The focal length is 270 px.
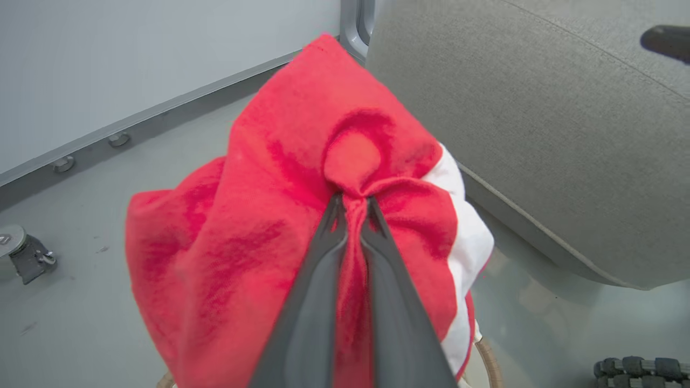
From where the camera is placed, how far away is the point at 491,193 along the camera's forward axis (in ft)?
1.34

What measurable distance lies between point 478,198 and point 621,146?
205mm

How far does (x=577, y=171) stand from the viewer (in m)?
0.30

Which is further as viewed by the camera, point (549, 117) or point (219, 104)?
point (219, 104)

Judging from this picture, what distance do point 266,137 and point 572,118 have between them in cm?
33.9

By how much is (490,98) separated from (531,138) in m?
0.07

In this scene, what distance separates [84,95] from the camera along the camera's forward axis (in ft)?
1.27

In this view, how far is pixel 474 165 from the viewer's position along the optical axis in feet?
1.32

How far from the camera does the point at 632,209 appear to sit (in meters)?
0.28

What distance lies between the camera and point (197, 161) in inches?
20.20

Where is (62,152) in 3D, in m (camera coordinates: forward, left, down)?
(0.414, 0.475, -0.054)

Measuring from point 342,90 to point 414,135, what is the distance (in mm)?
34

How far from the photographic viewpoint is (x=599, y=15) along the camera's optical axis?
263 mm

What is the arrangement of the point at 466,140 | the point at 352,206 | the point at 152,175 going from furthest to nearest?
the point at 152,175 → the point at 466,140 → the point at 352,206

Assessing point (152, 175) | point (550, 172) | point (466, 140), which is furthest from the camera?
point (152, 175)

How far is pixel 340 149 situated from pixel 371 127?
0.050 ft

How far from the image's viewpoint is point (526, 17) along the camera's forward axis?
11.18 inches

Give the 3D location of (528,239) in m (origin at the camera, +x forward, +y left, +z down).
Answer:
(0.429, -0.305, 0.091)

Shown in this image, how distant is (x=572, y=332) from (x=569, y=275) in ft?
0.33

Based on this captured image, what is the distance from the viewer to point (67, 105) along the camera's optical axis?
1.243ft

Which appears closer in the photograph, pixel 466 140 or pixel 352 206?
pixel 352 206

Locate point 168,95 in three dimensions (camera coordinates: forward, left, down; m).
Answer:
(0.482, 0.331, -0.168)

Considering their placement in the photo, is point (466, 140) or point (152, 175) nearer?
point (466, 140)
